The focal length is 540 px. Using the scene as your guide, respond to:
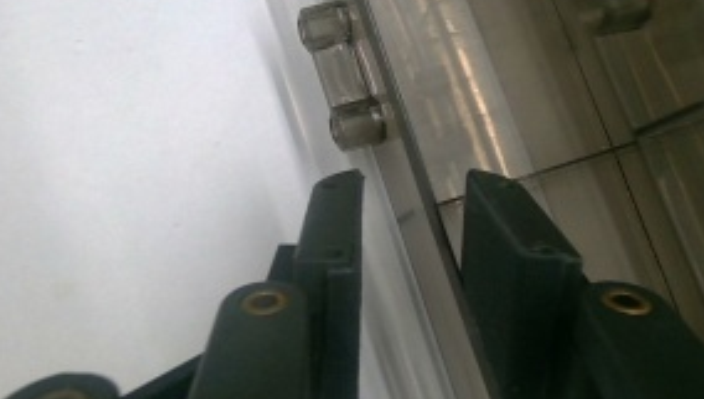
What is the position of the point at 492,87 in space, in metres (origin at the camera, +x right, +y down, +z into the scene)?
(0.039, -0.031, 0.149)

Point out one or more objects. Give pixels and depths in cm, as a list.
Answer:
- bottom drawer (415, 256): 12.0 cm
- little handle (340, 75): 11.7 cm

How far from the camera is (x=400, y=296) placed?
122 mm

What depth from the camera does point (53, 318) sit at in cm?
12.0

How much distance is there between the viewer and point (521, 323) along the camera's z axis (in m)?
0.072

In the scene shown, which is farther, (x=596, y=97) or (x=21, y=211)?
(x=596, y=97)

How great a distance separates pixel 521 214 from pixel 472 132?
64 mm

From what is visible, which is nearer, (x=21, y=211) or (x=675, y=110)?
(x=675, y=110)

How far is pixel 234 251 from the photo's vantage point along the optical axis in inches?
5.14

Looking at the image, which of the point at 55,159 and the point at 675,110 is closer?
the point at 675,110

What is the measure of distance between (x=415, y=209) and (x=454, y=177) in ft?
0.082

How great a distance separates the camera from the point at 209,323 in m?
0.126

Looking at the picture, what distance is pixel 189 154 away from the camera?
0.435 ft

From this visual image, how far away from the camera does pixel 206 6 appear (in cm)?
14.1

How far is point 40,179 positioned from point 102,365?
0.148ft

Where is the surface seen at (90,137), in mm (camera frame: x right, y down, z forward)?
(-63, -15, 129)

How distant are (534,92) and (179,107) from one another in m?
0.095

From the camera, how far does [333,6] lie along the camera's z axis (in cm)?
11.0
